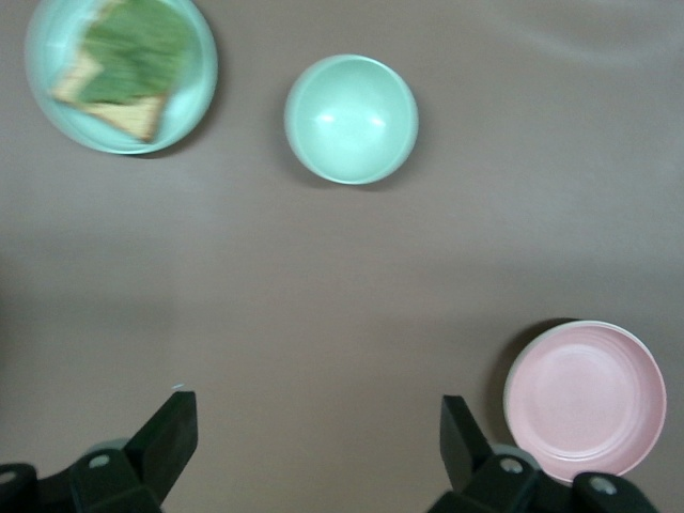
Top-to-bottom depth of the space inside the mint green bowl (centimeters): 4.1 centimetres
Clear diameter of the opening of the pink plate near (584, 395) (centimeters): 18.3 centimetres
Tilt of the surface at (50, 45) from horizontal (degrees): 22 degrees
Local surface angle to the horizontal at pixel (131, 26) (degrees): 7 degrees
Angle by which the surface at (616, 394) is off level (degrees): 3 degrees
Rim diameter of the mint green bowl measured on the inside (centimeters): 12.7 centimetres
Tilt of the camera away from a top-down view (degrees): 5 degrees
